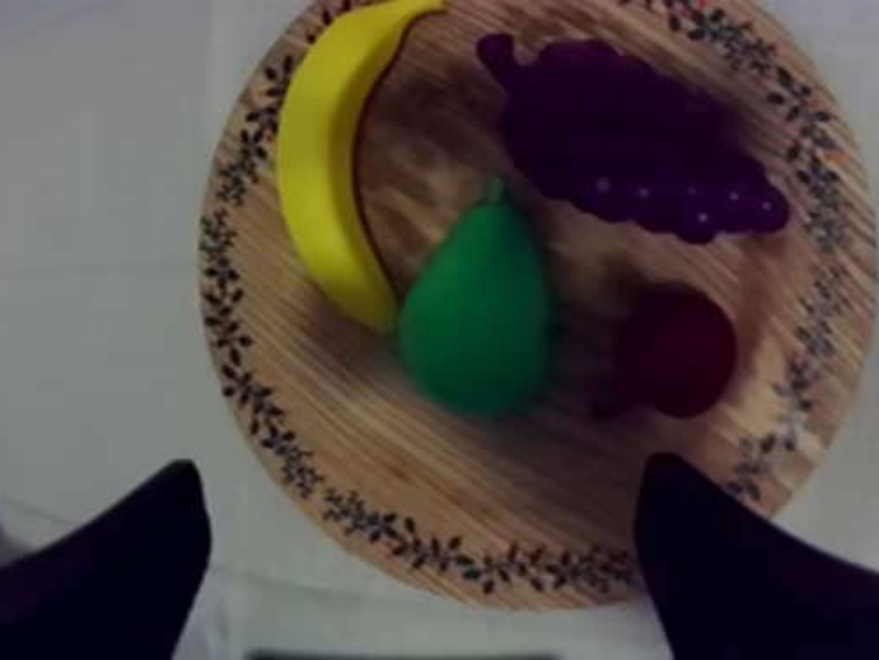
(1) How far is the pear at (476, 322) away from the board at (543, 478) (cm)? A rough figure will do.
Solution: 9 centimetres
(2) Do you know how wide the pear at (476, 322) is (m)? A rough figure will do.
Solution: 0.06 metres
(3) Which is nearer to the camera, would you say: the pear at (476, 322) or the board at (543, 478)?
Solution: the pear
